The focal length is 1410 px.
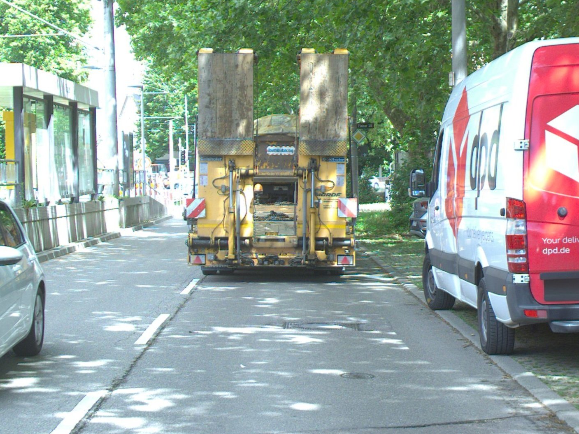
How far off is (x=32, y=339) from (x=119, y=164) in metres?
30.8

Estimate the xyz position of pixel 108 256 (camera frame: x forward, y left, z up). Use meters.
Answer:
(28.30, 3.63, -0.80)

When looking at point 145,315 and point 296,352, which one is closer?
point 296,352

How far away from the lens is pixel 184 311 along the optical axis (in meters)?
16.9

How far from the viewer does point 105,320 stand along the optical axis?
51.4 ft

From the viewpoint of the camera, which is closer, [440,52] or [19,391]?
[19,391]

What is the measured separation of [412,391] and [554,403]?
4.07 ft

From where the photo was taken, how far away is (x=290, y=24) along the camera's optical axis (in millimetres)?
30107

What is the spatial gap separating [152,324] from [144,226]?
89.5 feet

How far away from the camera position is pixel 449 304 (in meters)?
16.3

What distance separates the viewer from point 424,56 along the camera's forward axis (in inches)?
902

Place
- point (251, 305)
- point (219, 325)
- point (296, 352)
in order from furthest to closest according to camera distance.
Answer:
point (251, 305), point (219, 325), point (296, 352)

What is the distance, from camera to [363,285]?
20969 millimetres

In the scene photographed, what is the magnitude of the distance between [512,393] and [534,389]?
182mm

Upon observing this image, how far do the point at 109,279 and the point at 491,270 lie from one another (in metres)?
10.5

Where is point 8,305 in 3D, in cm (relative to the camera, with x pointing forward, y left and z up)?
(1045, 208, -65)

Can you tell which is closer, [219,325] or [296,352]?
[296,352]

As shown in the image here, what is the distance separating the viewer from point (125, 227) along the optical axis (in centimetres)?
4034

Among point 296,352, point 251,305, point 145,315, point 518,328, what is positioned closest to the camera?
point 518,328

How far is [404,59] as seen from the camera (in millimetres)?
23470

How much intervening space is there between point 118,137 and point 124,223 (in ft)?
10.2

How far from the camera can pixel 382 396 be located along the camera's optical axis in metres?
10.2

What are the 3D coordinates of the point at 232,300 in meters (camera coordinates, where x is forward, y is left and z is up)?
(18.33, 0.74, -1.08)
